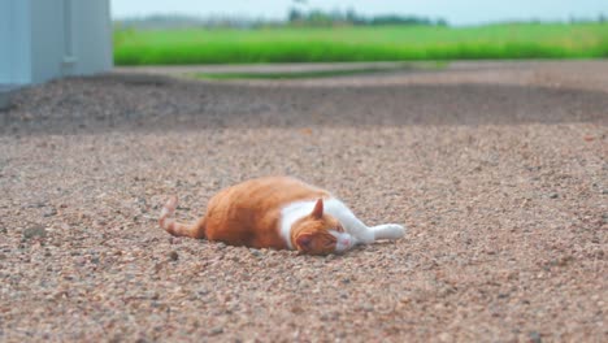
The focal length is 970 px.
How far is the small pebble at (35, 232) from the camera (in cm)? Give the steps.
Edges: (23, 233), (46, 231)
Real span ≈ 13.2 cm
Apparent span = √((46 - 23)² + (233 - 231)²) = 23 px
Distance from the camera = focal length × real span / apparent span = 970 × 13.2 / 23 = 556.7 cm
